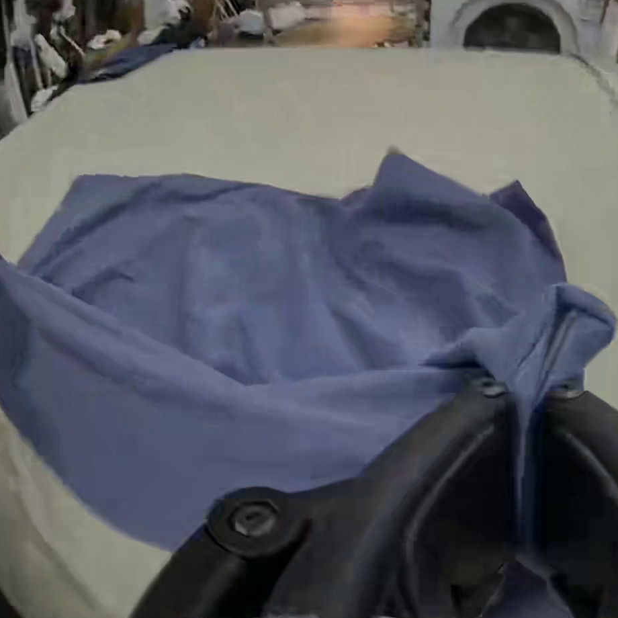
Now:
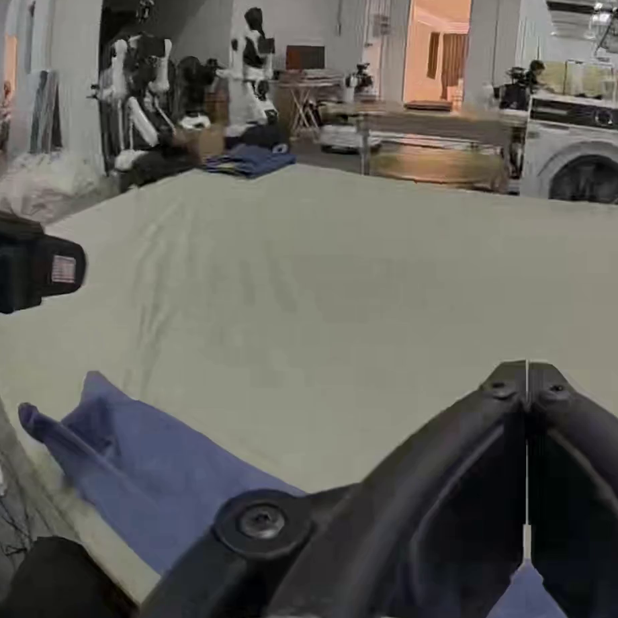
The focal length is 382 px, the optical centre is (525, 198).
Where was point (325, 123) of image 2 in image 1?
[242, 9]
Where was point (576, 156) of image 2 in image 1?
[494, 4]
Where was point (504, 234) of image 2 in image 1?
[369, 87]
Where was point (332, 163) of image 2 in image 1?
[251, 51]
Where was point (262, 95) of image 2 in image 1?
out of view
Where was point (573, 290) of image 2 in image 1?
[432, 149]
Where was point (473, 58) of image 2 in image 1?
out of view
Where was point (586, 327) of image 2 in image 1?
hidden
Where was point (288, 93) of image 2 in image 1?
out of view
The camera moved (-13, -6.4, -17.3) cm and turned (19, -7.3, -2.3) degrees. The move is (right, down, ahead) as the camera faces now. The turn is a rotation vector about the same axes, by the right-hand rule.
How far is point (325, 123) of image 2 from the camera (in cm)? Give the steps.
Same point in image 1: (242, 9)
Lens distortion: too large to triangulate
Depth ≈ 391.2 cm
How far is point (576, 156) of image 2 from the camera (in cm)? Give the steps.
Same point in image 1: (494, 4)
Lens distortion: too large to triangulate
Depth ≈ 148.7 cm
